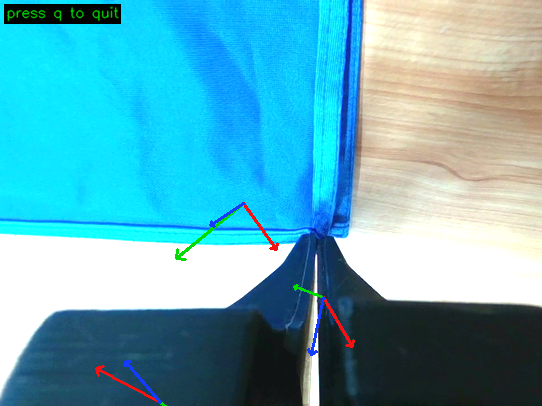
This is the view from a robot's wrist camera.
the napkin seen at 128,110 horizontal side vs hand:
Left.
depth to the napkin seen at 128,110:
14 centimeters.
